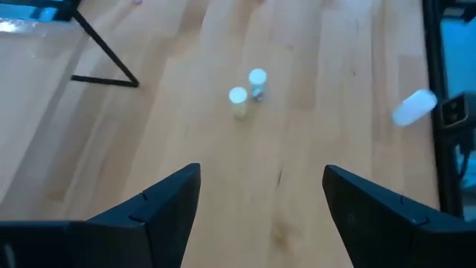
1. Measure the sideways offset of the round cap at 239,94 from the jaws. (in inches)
Estimate: 0.5 inches left.
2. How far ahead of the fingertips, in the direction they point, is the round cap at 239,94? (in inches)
Looks like 10.5 inches.
